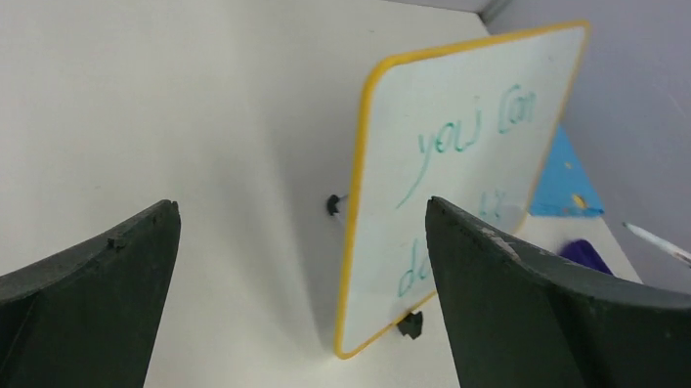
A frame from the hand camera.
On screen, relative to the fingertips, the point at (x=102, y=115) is higher.
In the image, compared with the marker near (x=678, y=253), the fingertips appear higher.
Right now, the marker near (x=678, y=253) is 402 mm from the gripper tips.
